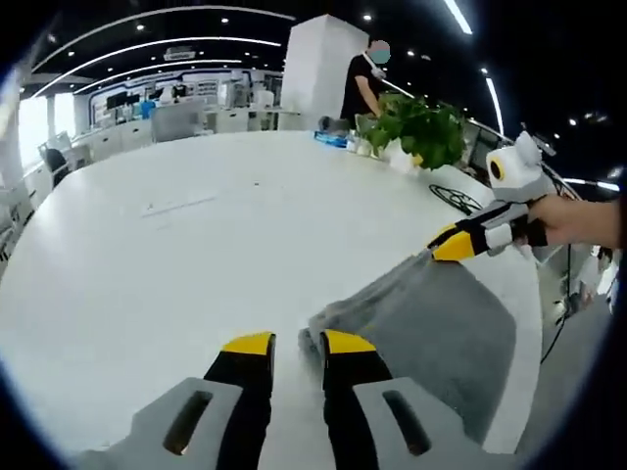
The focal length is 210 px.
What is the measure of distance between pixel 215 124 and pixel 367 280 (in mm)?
2558

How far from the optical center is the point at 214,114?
76.54 inches

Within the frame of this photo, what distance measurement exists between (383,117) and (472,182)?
3.156ft

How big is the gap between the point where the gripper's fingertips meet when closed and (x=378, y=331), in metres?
0.057

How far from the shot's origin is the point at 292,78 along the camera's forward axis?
2.793 m

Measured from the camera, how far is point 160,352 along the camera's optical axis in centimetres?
12.0

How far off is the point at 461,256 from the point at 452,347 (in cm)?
10.7

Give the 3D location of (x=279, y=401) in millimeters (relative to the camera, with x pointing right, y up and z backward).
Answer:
(-19, -116, -113)

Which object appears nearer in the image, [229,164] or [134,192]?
[134,192]

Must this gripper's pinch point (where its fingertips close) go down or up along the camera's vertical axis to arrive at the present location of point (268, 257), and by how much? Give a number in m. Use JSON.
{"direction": "up", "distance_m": 0.030}

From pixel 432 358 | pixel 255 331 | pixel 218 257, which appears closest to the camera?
pixel 432 358

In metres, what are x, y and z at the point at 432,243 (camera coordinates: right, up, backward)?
(0.156, -0.006, -0.224)

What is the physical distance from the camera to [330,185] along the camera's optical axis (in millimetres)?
423

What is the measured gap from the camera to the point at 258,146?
626mm

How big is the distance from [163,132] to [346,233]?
2.176 metres

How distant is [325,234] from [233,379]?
23.1 cm

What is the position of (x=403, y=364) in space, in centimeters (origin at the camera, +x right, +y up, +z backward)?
(6.4, -8.4, -10.8)

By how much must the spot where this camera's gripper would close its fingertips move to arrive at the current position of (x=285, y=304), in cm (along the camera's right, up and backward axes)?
(-1.7, -1.0, -6.0)

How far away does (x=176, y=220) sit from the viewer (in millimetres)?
256

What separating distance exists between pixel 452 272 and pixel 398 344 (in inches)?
4.65

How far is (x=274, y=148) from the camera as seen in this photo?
62.5cm

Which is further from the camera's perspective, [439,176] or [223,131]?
[223,131]

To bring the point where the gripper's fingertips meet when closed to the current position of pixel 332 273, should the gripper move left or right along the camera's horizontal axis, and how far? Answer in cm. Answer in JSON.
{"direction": "right", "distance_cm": 3.1}

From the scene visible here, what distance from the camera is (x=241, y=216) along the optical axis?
0.285 metres

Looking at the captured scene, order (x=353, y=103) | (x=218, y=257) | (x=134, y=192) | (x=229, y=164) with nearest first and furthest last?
1. (x=218, y=257)
2. (x=134, y=192)
3. (x=229, y=164)
4. (x=353, y=103)

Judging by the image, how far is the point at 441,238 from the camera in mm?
220

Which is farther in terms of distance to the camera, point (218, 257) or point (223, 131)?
point (223, 131)
